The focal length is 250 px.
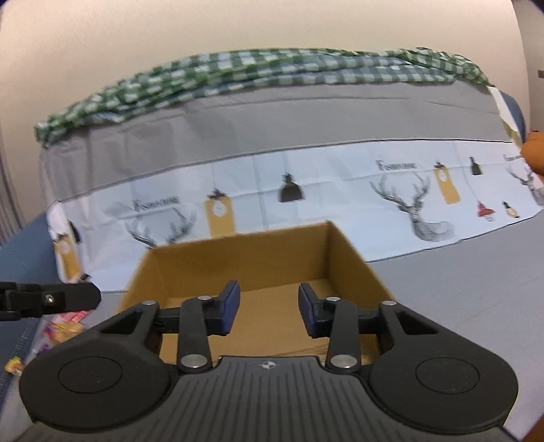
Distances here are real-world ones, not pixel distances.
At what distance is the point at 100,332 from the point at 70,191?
2.212 ft

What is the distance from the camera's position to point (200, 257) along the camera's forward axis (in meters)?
0.36

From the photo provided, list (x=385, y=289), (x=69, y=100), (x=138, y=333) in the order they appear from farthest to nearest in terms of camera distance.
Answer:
(x=69, y=100) > (x=385, y=289) > (x=138, y=333)

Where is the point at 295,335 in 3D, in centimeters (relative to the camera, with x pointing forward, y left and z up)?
(31.4, -3.5, -14.1)

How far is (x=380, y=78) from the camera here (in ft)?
1.88

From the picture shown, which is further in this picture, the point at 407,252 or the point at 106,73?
the point at 106,73

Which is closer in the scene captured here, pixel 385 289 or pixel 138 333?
pixel 138 333

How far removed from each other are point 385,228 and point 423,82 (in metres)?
0.51

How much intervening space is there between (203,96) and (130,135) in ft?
0.67

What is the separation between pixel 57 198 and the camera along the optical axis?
0.49m

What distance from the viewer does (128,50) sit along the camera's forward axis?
0.56 metres

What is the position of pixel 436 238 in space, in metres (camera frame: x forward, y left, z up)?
(0.509, -0.392, -0.024)

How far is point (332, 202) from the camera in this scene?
578 millimetres

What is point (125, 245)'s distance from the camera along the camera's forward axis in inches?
21.91

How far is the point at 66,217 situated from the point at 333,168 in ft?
2.23

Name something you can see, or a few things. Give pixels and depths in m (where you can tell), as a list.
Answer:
- box (245,262): 0.377 m
- white deer-print band (340,183)

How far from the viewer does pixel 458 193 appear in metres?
0.57

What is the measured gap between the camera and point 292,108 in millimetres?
565
